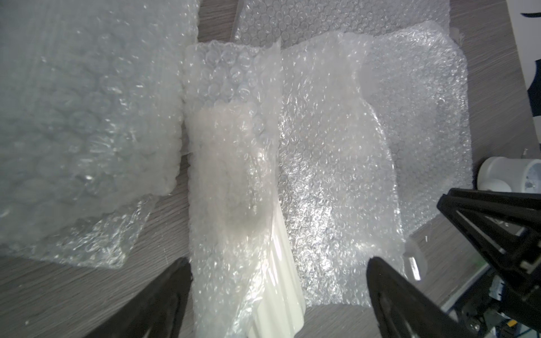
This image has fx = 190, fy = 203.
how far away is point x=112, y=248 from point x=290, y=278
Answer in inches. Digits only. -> 5.9
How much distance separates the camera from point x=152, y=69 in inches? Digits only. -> 4.4
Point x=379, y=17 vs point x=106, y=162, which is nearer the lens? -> point x=106, y=162
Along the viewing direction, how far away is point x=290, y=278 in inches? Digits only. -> 6.0
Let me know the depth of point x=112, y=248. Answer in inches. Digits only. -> 6.2
